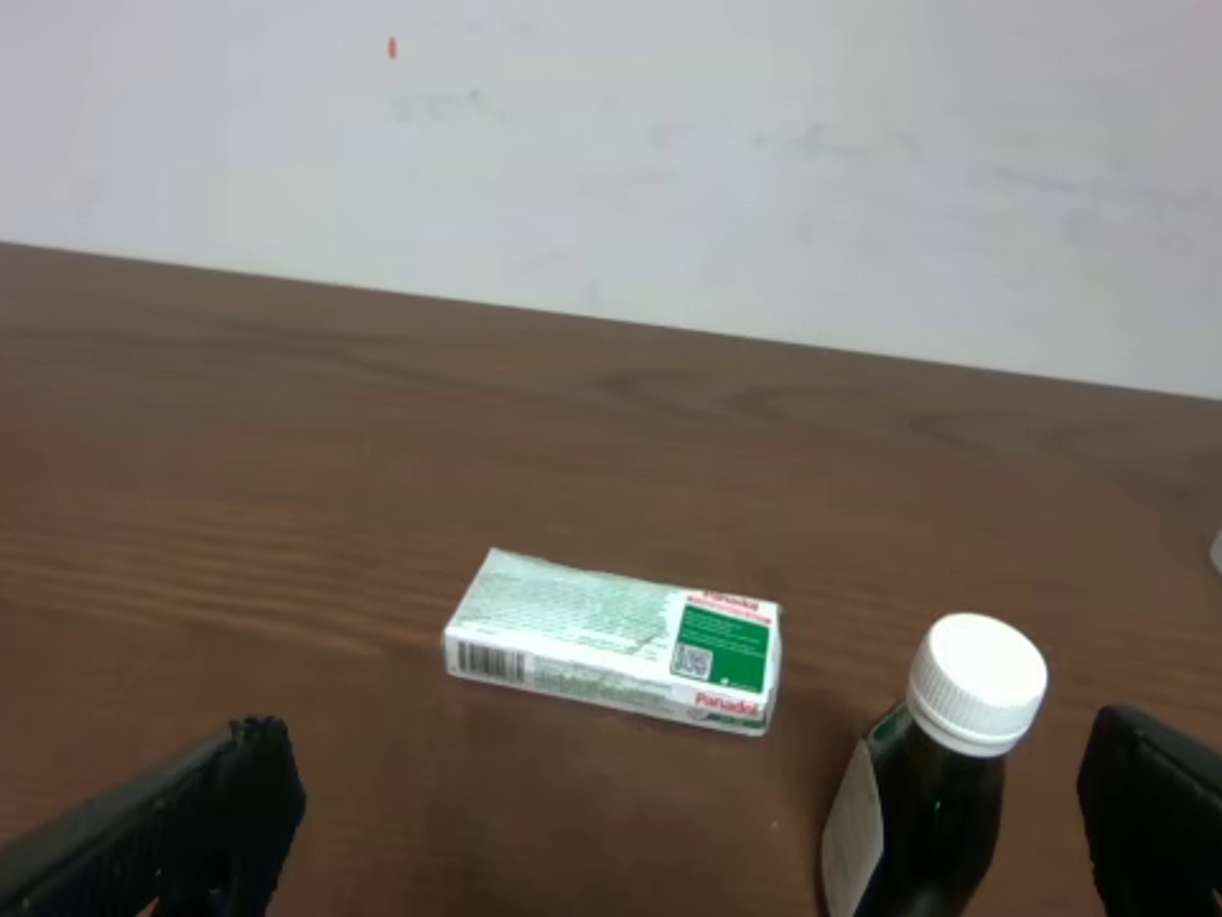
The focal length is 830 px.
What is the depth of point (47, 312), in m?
0.535
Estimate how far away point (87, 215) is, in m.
0.607
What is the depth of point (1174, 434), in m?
0.573
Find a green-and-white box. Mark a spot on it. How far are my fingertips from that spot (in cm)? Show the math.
Where the fingertips would meet: at (663, 753), depth ≈ 9.5 cm
Green-and-white box: at (599, 638), depth ≈ 30.5 cm
Forward = object depth - fingertip depth = 30.5 - 9.5 = 21.0 cm
Right of the fingertips ≈ -2.6 cm
Down from the fingertips ≈ 3.2 cm
Straight-line distance = sqrt(forward^2 + right^2 + down^2) = sqrt(21.0^2 + (-2.6)^2 + 3.2^2) = 21.4 cm
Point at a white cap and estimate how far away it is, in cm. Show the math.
Position in the image: (978, 678)
Opposite edges: (944, 745), (1005, 625)
Span in pixels = sqrt((1005 - 944)^2 + (745 - 625)^2) = 135 px
Physical span ≈ 3.3 cm
Distance from the camera = focal length * physical span / span in pixels = 830 * 3.3 / 135 = 20.3 cm
